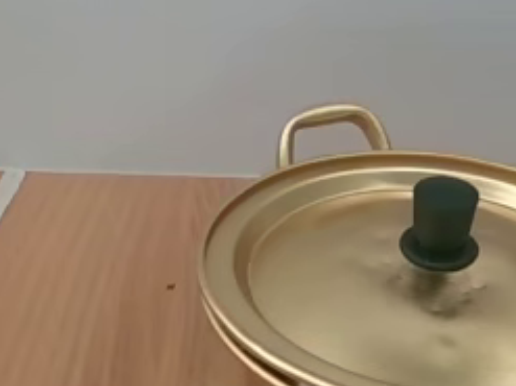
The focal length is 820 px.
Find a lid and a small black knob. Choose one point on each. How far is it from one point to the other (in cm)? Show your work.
Lid: at (433, 286), depth ≈ 27.3 cm
Small black knob: at (437, 245), depth ≈ 28.0 cm
Offset in the image plane ≈ 1.4 cm
Depth offset = 28.0 - 27.3 = 0.7 cm
Straight-line distance = √(offset in the image plane² + depth offset²) = √(1.4² + 0.7²) = 1.6 cm
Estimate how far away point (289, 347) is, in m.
0.247
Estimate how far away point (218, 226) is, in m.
0.307
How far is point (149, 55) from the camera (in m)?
0.457
